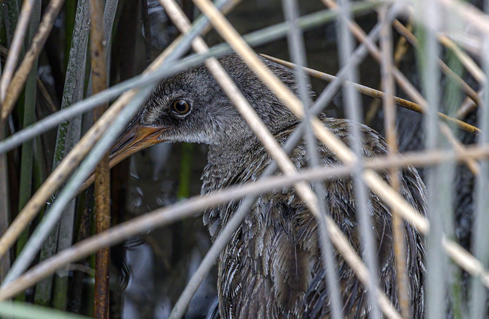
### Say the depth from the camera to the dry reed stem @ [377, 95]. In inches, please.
about 16.7 inches

